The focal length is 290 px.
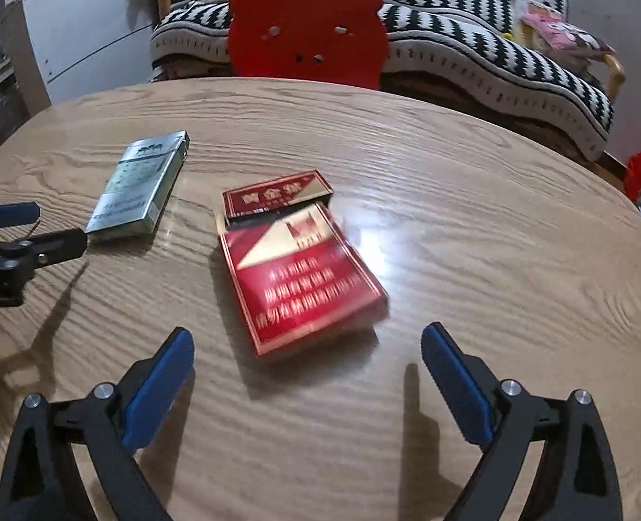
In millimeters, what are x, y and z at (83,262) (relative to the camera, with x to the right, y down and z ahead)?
(-155, 3, 144)

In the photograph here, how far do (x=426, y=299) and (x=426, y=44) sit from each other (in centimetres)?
75.2

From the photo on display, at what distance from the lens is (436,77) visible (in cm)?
63.0

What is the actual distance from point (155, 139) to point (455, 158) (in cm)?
24.7

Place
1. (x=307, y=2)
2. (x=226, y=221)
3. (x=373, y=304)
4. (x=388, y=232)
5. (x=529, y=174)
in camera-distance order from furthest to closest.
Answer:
(x=307, y=2) > (x=529, y=174) > (x=388, y=232) > (x=226, y=221) > (x=373, y=304)

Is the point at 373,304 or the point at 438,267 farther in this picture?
the point at 438,267

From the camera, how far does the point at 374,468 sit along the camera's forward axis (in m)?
0.096

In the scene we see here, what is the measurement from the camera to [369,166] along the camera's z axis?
19.8 centimetres

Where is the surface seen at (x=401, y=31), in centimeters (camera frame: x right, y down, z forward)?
(22.2, -59.6, 56.6)

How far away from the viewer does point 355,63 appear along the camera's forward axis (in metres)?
0.517

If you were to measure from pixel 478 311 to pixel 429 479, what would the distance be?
0.292ft

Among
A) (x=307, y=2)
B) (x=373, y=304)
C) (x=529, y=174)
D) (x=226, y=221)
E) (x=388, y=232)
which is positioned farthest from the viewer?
(x=307, y=2)

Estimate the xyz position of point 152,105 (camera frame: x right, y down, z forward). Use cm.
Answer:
(-19.7, -18.2, 26.4)

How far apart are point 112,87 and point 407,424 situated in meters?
1.673

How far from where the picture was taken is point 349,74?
53.3 centimetres

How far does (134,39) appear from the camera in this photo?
952mm

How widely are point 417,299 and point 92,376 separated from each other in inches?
6.86

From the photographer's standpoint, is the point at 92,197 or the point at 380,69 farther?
the point at 380,69

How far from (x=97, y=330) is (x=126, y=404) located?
91 millimetres

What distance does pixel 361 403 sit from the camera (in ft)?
0.370

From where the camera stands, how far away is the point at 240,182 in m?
0.184

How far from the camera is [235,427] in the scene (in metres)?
0.104

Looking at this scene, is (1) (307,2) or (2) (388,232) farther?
(1) (307,2)
